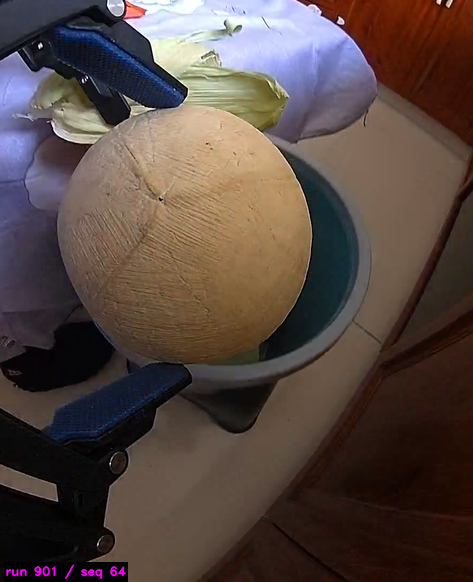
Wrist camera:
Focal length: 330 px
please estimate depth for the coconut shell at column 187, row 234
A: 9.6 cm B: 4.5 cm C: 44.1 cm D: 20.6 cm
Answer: A
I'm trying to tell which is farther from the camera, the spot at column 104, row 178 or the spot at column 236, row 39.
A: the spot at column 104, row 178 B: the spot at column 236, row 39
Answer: B
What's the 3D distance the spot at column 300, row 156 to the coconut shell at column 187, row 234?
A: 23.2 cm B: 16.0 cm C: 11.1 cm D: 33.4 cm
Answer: A
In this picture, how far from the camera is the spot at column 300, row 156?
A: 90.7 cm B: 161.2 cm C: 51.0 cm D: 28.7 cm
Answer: D
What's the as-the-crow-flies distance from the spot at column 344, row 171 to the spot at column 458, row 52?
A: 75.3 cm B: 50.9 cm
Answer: A
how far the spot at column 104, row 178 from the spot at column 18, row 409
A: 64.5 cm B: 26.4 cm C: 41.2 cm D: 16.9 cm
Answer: A
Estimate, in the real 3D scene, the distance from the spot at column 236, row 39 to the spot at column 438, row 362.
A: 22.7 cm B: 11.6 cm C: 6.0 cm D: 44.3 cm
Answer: D
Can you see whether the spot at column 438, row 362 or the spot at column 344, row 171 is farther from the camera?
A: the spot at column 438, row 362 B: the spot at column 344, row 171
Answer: B
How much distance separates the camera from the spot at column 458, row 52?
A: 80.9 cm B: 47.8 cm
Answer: A
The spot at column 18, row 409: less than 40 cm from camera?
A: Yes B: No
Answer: B
